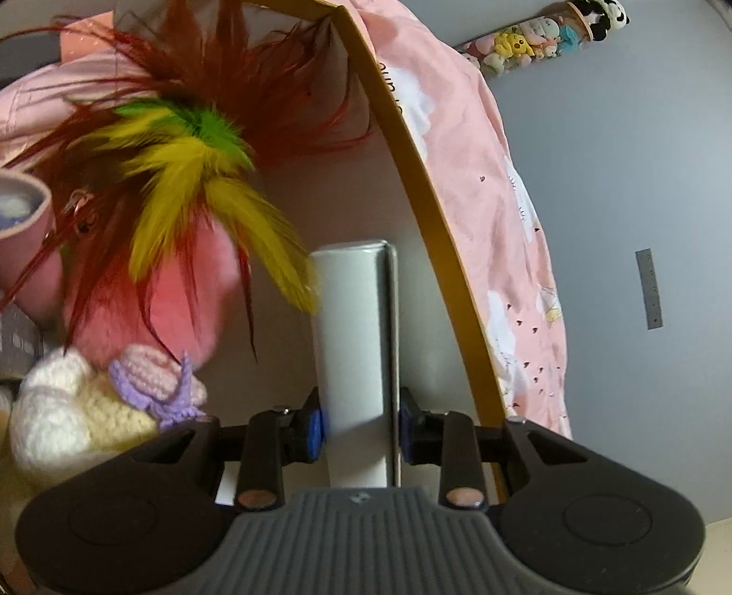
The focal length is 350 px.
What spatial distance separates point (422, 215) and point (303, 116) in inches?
2.81

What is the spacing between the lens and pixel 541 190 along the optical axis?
5.650 feet

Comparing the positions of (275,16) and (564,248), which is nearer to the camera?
(275,16)

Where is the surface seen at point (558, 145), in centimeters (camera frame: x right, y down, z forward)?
(106.2, -85.0, 161.7)

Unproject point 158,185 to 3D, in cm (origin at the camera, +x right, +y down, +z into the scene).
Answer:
(-5.7, -3.1, 8.3)

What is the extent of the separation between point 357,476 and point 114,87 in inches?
6.59

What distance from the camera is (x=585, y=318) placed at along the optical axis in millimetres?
1678

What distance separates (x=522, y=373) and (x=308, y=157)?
0.51m

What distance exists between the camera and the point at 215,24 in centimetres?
11.0

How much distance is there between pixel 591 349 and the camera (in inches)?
65.76

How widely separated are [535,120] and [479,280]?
177.2 cm

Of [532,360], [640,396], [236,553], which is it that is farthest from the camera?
[640,396]

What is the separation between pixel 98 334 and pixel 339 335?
3.25 inches

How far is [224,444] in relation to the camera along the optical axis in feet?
0.27

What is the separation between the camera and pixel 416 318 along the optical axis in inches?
5.89

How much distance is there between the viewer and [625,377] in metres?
1.56

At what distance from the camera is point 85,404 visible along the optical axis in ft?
0.27

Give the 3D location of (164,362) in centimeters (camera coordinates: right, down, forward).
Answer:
(-6.6, 2.1, 10.2)

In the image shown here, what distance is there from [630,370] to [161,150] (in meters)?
2.16

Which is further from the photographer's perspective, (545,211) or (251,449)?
(545,211)

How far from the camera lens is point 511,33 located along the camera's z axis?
1444 mm

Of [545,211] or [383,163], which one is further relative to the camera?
[545,211]

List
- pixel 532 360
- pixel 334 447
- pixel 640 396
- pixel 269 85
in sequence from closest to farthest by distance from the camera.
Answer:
pixel 334 447 < pixel 269 85 < pixel 532 360 < pixel 640 396
